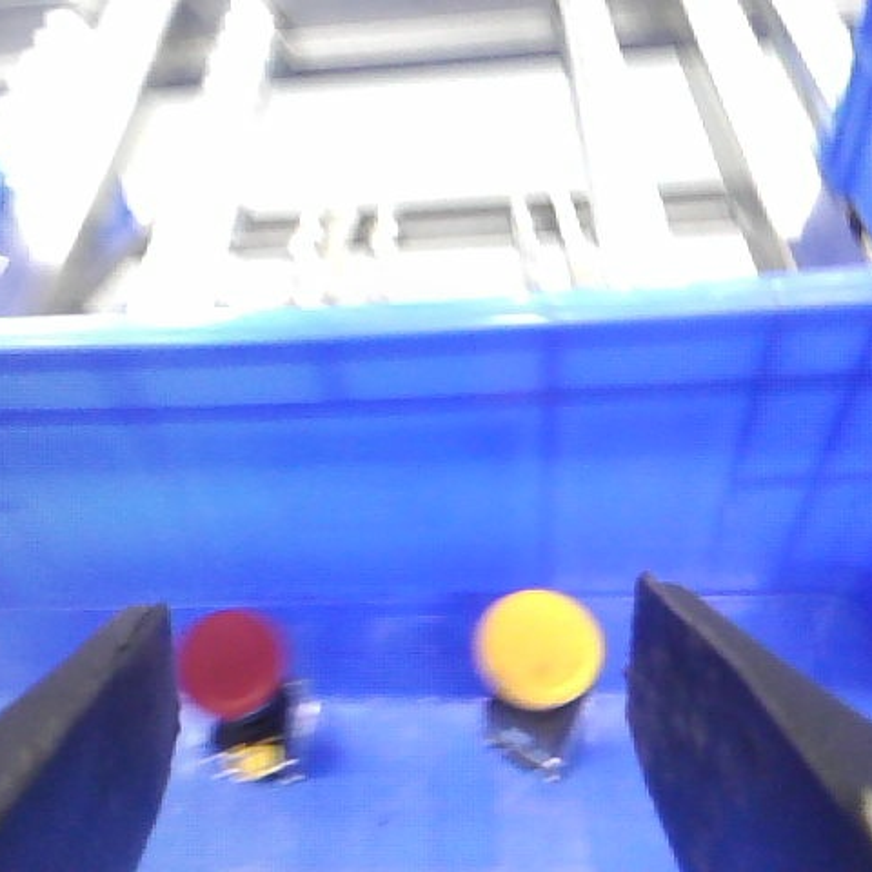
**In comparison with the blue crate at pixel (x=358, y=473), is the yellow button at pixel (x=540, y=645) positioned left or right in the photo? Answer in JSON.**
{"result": "right"}

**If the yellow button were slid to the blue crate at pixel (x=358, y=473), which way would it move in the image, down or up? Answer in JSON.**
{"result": "up"}

